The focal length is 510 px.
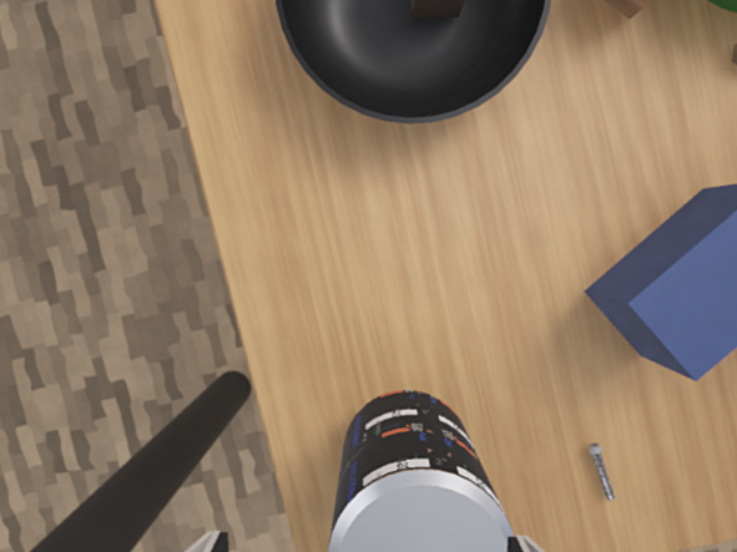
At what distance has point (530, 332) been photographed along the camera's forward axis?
0.301 m

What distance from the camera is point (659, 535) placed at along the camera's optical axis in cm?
31.0

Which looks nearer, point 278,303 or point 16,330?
point 278,303

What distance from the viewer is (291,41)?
254 mm

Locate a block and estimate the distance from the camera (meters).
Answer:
[693, 280], 0.245 meters

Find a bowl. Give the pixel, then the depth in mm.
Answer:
(404,51), 284 mm

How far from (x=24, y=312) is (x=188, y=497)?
614 millimetres

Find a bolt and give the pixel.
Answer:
(601, 469)

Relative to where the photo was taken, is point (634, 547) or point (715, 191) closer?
point (715, 191)

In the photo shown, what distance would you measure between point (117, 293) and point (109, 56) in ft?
1.857

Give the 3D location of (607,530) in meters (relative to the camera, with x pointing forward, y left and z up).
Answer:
(0.310, -0.144, -0.153)

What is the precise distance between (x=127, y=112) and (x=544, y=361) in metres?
1.224

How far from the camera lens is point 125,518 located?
0.647 metres

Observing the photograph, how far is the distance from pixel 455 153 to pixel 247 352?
0.550ft

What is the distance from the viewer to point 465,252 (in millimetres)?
297

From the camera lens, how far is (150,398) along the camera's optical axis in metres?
1.276

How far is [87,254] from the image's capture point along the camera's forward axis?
49.16 inches

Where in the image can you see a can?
(414, 490)

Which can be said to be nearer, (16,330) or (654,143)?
(654,143)

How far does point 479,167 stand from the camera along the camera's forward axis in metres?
0.293

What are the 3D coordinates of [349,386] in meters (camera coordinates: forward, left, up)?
(0.304, 0.011, -0.066)
